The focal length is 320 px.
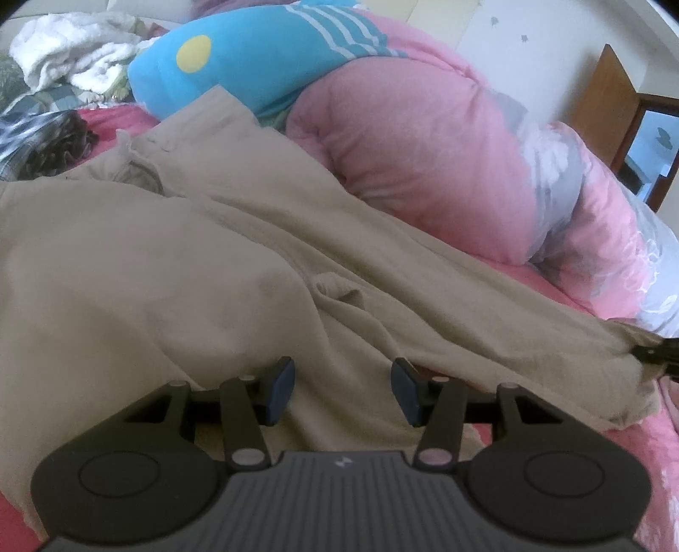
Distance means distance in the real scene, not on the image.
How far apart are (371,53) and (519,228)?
1.002ft

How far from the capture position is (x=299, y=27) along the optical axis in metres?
0.287

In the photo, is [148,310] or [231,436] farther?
[148,310]

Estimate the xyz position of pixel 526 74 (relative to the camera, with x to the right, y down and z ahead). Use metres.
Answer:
(1.409, -1.651, 1.692)

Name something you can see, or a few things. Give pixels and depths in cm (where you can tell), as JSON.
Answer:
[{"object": "blue plush pillow", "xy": [238, 55], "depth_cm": 29.3}, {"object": "beige garment", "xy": [178, 263]}, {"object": "wooden door", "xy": [611, 102]}, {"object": "white towel", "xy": [68, 47]}]

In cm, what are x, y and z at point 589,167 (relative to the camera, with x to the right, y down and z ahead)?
(39.0, -19.4, 35.7)

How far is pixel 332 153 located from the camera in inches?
15.56

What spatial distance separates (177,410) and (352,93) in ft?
1.176

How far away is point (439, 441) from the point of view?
2.69 inches

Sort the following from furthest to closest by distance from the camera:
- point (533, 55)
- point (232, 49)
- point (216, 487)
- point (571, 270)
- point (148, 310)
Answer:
point (533, 55) → point (571, 270) → point (232, 49) → point (148, 310) → point (216, 487)

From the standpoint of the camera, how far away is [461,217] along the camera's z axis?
14.80 inches

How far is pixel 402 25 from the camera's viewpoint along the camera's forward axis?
0.323 m

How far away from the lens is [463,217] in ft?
1.234

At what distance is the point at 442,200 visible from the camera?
14.37 inches

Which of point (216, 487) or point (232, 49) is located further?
point (232, 49)

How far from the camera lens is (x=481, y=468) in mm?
56

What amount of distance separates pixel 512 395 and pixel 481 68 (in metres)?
2.563

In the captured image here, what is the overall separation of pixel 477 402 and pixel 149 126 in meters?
0.512
